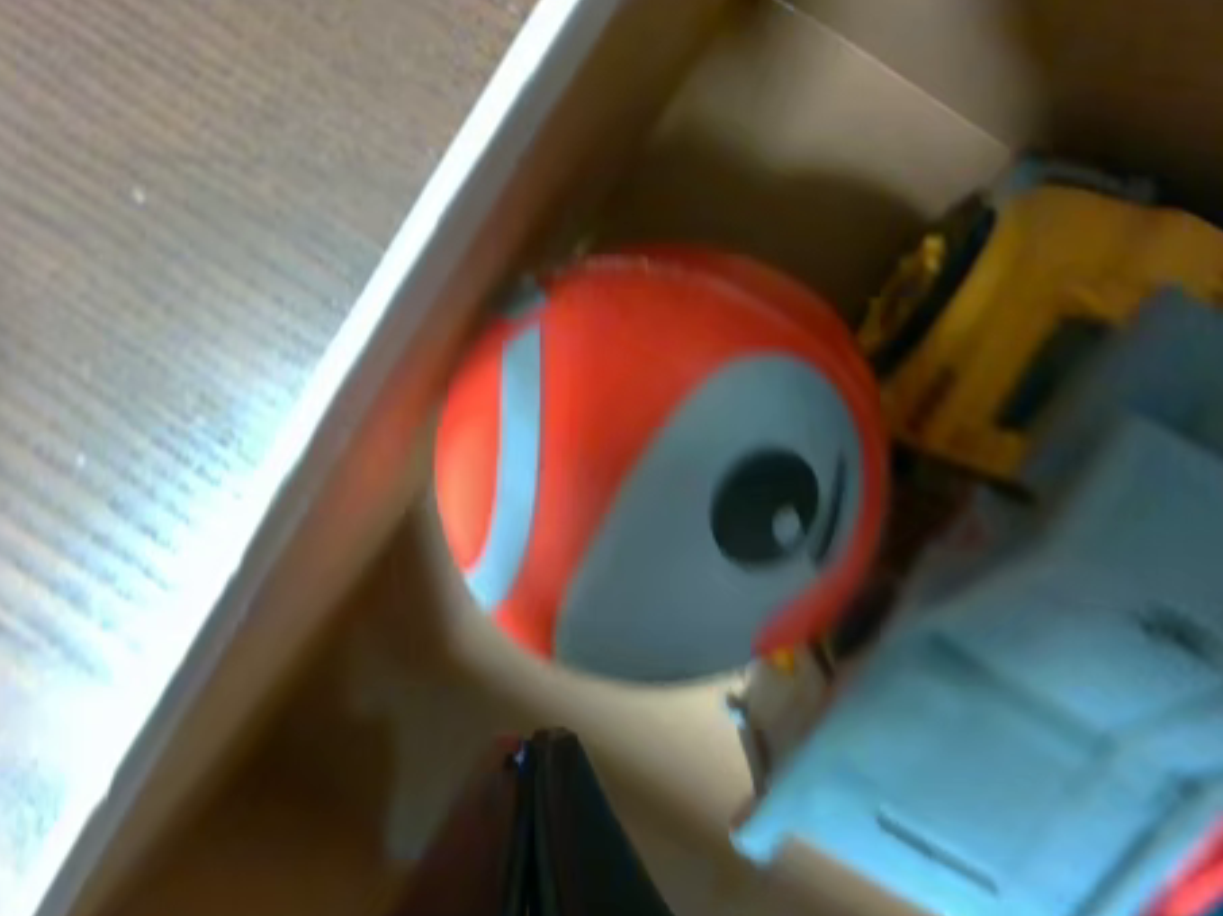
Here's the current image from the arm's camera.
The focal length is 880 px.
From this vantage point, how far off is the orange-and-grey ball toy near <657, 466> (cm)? Roughly 9.5 cm from the viewpoint.
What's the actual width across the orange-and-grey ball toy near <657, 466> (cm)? I'd say 5.3 cm.
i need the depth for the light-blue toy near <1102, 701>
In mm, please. The camera is 97 mm from the light-blue toy near <1102, 701>.
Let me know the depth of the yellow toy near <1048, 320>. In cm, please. I'd estimate 11.0 cm.
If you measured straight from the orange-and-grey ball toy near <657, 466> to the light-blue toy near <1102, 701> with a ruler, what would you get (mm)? 57 mm or so.
